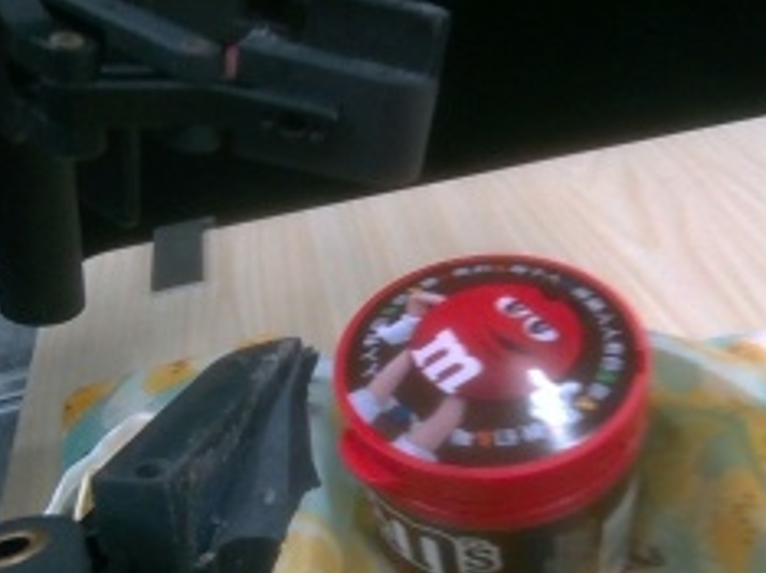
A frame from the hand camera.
Looking at the picture, what's the actual width of the red lid located at <492, 361>?

around 5.9 cm

Say the depth of the red lid located at <492, 361>.

around 13.8 cm

